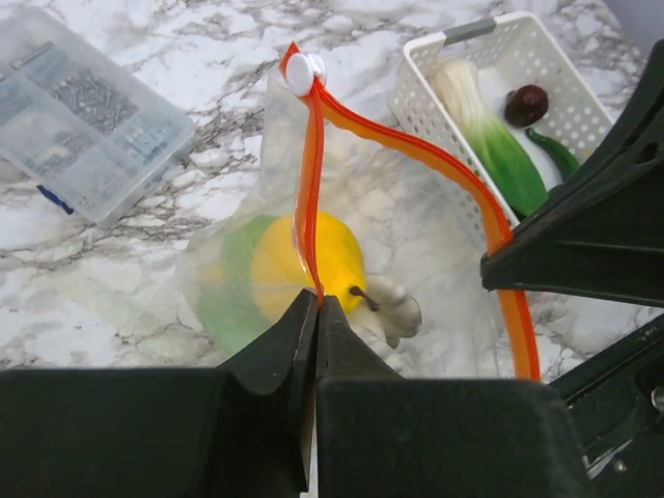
the spot at pixel <520, 339> z-depth (millimetres): 197
the spot at pixel <618, 254> depth from viewpoint (millimetres): 170
the spot at pixel <525, 34> depth (from camera) (millimetres): 512
closer one (the spot at pixel <277, 379>, the spot at pixel <394, 118>): spot at pixel <277, 379>
the spot at pixel <474, 211> distance from lens (millimetres): 443
